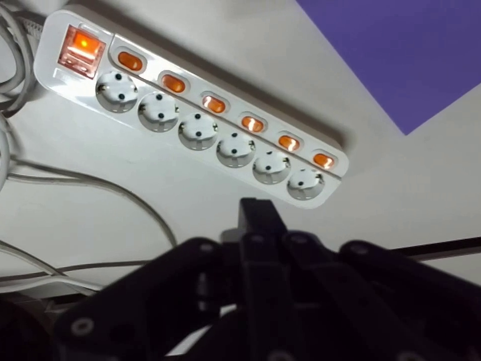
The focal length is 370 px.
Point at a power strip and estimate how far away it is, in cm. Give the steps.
Location: (101, 65)
Edges: (40, 39), (332, 192)
Size in pixels = √((332 − 40)² + (192 − 39)²) = 330 px
Real size ≈ 31.5 cm
Depth = focal length × real size ÷ size in pixels = 370 × 31.5 ÷ 330 = 35.3 cm
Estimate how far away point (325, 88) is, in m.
0.369
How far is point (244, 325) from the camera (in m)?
0.088
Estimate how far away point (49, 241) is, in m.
0.485
